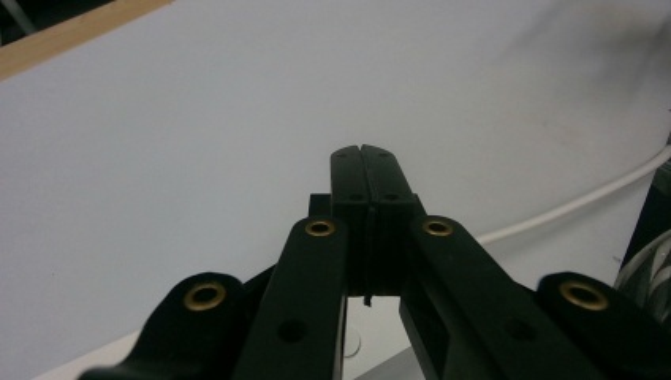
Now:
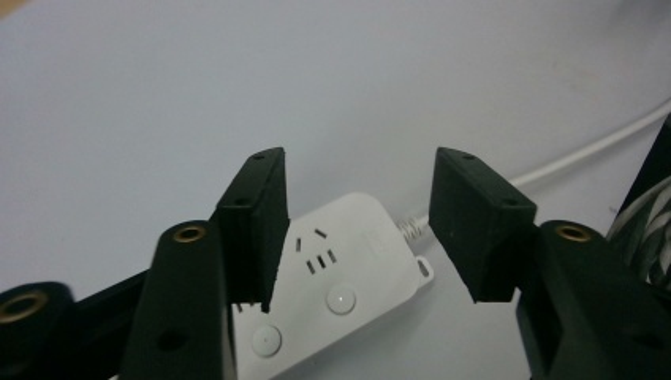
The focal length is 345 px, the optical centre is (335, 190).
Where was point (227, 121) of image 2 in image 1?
[231, 161]
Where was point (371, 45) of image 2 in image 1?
[373, 99]
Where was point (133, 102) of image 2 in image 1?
[141, 140]
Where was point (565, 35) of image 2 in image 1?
[552, 98]
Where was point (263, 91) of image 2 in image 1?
[269, 135]
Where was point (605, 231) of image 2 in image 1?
[612, 281]
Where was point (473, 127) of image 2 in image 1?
[473, 176]
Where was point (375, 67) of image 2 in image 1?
[377, 118]
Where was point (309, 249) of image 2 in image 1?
hidden
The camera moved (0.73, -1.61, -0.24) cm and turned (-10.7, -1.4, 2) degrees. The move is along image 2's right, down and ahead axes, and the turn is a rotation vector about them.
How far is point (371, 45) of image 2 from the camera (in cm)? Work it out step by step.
Same point in image 1: (373, 99)
Lens distortion: small
With the camera's turn undone = (373, 99) rotated by (10.7, 1.4, -2) degrees = (380, 24)
Parallax in y = 24 - 45 = -21 px
Pixels from centre = 24 - 190 = -166 px
Depth = (focal length * move down - pixels from centre * move ahead) / parallax = (345 * (-1.61) - (-166) * (-0.24)) / (-21) = (-555.45 - 39.84) / (-21) = -595.29 / (-21) = 28.3 cm
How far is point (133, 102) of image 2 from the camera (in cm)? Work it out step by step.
Same point in image 1: (141, 140)
Lens distortion: small
With the camera's turn undone = (141, 140) rotated by (10.7, 1.4, -2) degrees = (141, 80)
Parallax in y = 80 - 102 = -22 px
Pixels from centre = 80 - 190 = -110 px
Depth = (focal length * move down - pixels from centre * move ahead) / parallax = (345 * (-1.61) - (-110) * (-0.24)) / (-22) = (-555.45 - 26.4) / (-22) = -581.85 / (-22) = 26.4 cm
